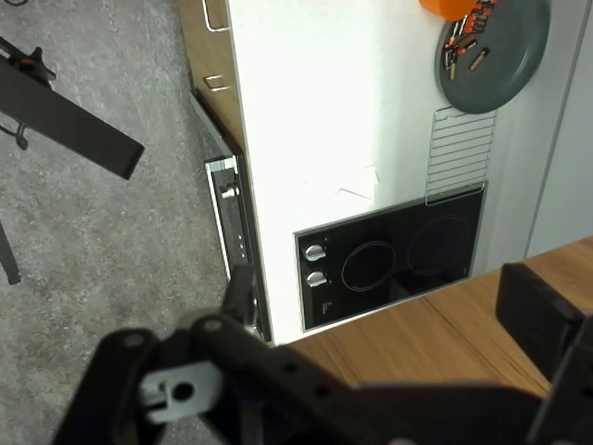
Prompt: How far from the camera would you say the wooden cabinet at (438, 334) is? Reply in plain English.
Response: In camera coordinates, the wooden cabinet at (438, 334) has a depth of 51.9 centimetres.

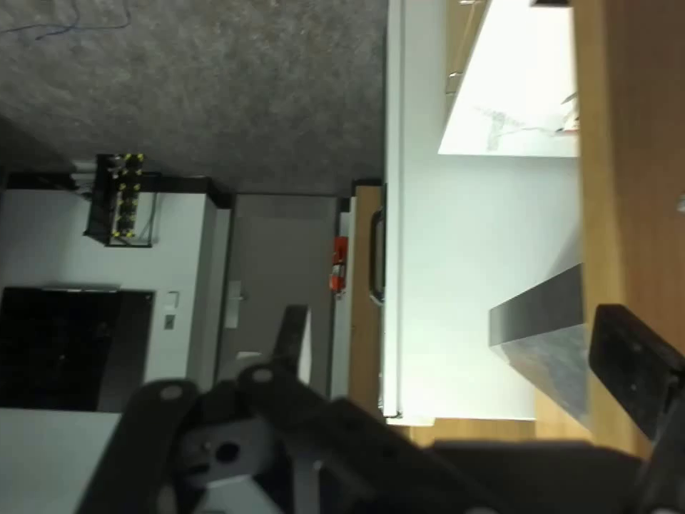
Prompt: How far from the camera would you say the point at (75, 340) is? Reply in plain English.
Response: In camera coordinates, the point at (75, 340) has a depth of 423.6 centimetres.

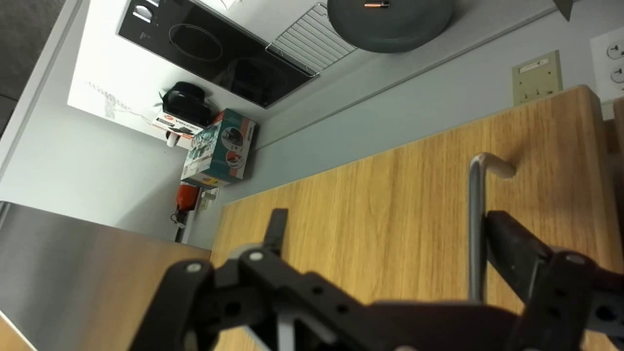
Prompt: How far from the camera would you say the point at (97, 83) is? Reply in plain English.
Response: In camera coordinates, the point at (97, 83) has a depth of 130.3 centimetres.

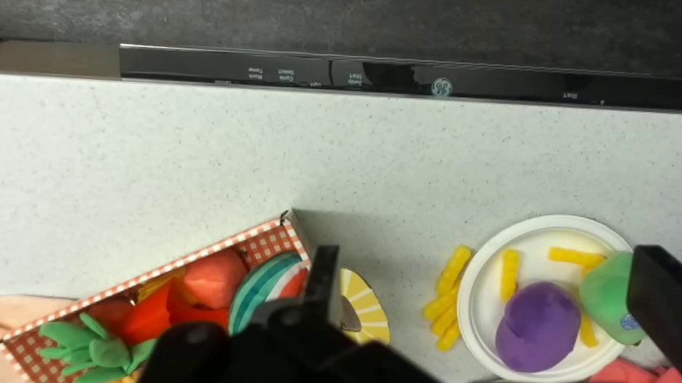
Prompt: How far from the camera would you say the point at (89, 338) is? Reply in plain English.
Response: In camera coordinates, the point at (89, 338) has a depth of 44.9 centimetres.

